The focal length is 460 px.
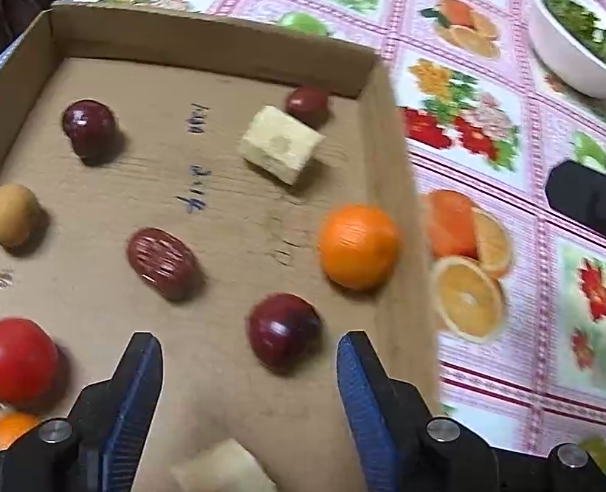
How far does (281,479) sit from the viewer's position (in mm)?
159

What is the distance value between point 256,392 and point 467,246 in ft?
0.457

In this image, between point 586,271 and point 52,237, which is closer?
point 52,237

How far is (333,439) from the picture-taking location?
171mm

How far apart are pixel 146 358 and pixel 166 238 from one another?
0.081 meters

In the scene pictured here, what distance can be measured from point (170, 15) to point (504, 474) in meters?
0.258

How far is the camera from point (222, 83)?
254 mm

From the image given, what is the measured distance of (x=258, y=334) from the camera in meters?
0.166

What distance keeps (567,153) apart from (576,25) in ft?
0.459

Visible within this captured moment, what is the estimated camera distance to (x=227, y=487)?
129 millimetres

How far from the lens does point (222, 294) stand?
19.0cm

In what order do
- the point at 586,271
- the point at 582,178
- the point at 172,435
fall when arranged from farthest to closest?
the point at 586,271
the point at 172,435
the point at 582,178

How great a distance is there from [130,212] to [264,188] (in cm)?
6.6

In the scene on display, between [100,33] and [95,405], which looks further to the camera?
[100,33]

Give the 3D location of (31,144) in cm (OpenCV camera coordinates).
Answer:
(-14.1, -5.3, 20.4)

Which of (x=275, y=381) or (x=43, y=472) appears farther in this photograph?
(x=275, y=381)

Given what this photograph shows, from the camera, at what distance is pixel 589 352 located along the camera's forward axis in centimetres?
22.3

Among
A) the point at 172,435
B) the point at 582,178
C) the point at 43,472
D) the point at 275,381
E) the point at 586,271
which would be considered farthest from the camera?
the point at 586,271

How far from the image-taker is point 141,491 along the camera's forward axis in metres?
0.143

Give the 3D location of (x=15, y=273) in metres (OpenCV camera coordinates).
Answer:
(-0.124, 0.013, 0.170)

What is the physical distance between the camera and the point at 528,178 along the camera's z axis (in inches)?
11.00

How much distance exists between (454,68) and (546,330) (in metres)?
0.205

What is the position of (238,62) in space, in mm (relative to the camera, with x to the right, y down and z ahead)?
(-37, -109, 253)
